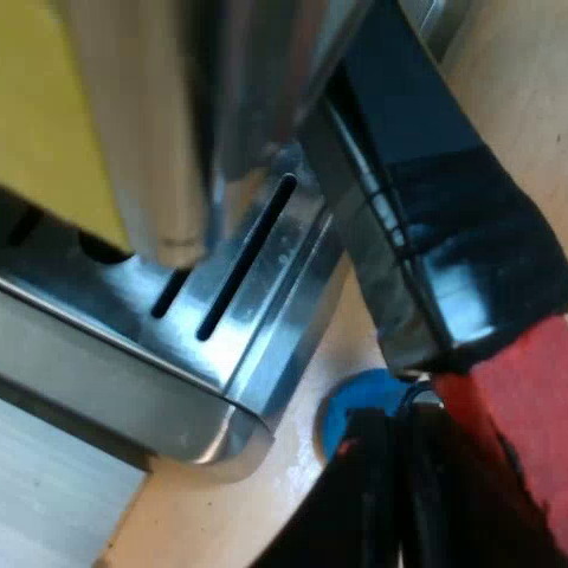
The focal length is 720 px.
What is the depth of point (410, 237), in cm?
10.1
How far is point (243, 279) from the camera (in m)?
0.236
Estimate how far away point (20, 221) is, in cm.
21.9
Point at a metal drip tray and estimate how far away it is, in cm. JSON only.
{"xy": [230, 326], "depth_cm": 23.0}
